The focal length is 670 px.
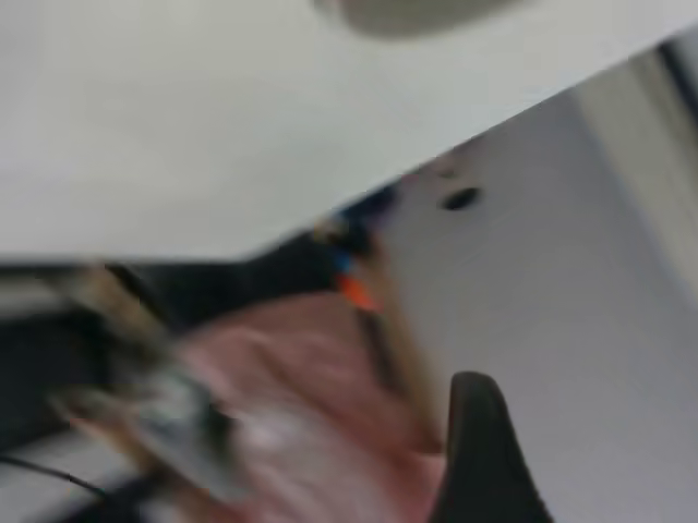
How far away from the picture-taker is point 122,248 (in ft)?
1.625

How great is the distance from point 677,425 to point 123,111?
131.3 cm

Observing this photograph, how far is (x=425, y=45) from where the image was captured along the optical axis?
400mm

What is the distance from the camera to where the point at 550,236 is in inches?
56.31

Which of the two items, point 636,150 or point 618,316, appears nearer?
point 636,150

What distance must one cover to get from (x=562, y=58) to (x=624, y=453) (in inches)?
42.26

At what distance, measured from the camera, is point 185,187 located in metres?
0.437

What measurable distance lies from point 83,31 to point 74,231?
0.654 feet

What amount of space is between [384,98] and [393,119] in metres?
0.043

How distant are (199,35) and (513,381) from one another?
1.295 meters

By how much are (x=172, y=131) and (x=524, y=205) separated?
3.902 feet

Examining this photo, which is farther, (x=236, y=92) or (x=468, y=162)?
(x=468, y=162)

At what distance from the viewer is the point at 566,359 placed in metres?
1.417

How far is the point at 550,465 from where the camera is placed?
143.7 centimetres

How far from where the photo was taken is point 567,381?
1417mm

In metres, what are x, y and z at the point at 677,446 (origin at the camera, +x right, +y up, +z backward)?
(0.633, -0.349, -1.330)

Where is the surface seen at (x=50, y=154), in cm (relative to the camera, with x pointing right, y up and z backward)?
(-14.8, 5.6, -32.6)

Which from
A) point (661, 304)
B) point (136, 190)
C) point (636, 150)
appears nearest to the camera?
point (136, 190)

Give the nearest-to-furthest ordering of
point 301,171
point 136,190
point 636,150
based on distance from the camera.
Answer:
point 136,190, point 301,171, point 636,150

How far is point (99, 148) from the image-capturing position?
34.2cm

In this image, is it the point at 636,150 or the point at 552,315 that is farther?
the point at 552,315

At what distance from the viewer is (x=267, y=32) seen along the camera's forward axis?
1.021 feet

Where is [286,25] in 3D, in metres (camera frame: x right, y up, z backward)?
(-0.033, 0.114, -0.313)
